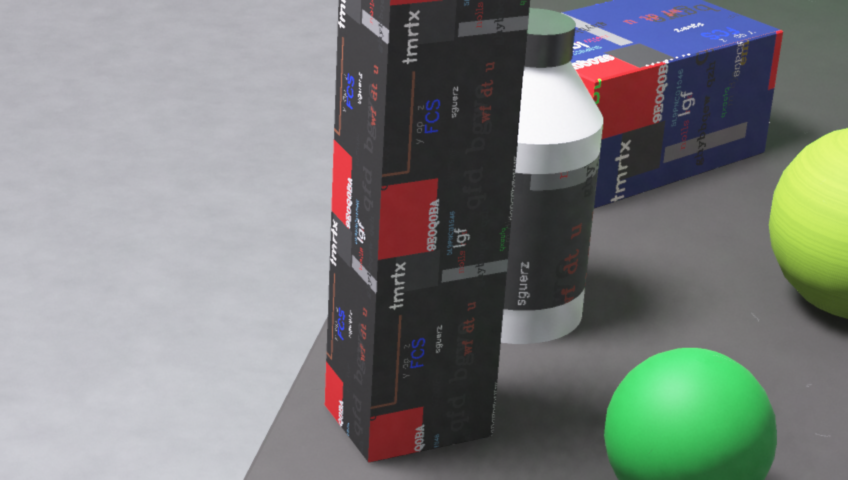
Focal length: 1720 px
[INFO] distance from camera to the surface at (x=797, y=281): 694 mm
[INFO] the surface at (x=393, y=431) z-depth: 594 mm
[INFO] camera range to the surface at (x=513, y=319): 672 mm
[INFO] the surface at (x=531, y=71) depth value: 642 mm
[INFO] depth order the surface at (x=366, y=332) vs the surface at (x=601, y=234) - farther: the surface at (x=601, y=234)
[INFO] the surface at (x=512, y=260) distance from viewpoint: 660 mm
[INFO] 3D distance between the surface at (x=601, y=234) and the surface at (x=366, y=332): 217 mm
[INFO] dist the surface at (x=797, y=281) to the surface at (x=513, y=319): 119 mm
